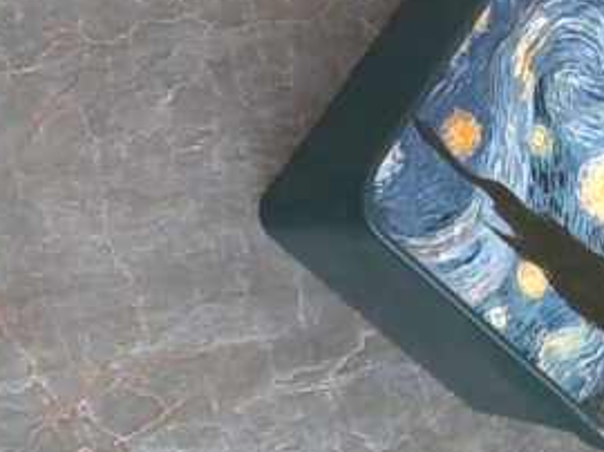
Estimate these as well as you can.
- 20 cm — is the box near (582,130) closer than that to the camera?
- No.
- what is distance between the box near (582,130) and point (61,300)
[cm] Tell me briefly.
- Approximately 16.9 cm.
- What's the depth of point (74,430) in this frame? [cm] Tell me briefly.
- Point (74,430) sits about 27.6 cm away.
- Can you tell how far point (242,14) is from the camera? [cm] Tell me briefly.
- Maybe 30.8 cm.
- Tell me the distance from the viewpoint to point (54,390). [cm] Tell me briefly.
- Roughly 27.4 cm from the viewpoint.
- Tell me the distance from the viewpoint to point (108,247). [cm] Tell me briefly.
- Around 28.3 cm.
